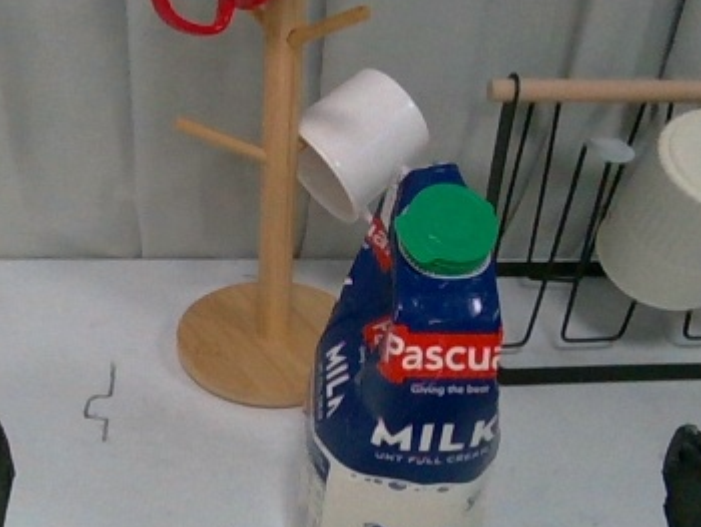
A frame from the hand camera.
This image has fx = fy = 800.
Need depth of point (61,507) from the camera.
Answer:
15.9 inches
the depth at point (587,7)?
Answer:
20.9 inches
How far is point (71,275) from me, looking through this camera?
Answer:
23.1 inches
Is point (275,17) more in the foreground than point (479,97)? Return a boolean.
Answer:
True
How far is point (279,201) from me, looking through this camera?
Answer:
18.3 inches
